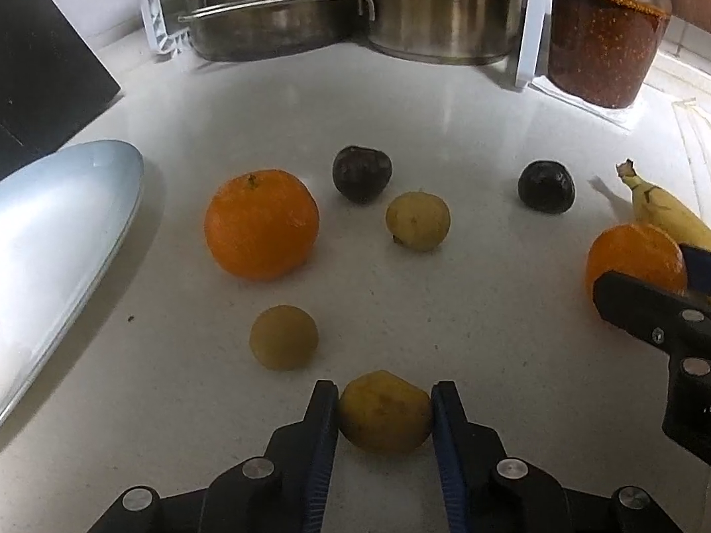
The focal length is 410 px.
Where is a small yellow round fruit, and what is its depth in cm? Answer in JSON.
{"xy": [387, 414], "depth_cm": 10.8}
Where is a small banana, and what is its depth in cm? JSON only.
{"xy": [655, 205], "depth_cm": 17.1}
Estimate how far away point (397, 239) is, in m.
0.173
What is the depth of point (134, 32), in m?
0.350
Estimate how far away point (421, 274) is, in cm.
17.1
